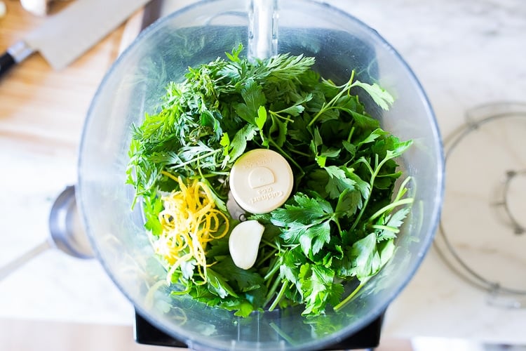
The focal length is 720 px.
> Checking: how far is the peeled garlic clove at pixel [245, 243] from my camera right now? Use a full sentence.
The peeled garlic clove at pixel [245, 243] sits 0.51 m from the camera.
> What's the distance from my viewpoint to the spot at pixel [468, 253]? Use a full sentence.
Relative to the camera, the spot at pixel [468, 253] sits at a depth of 0.59 m.
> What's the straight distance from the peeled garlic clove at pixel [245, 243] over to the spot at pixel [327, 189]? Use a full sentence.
The Euclidean distance from the peeled garlic clove at pixel [245, 243] to the spot at pixel [327, 189] measures 0.07 m.
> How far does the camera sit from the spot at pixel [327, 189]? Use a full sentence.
Relative to the camera, the spot at pixel [327, 189] sits at a depth of 0.51 m.
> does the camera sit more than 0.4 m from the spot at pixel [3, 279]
yes
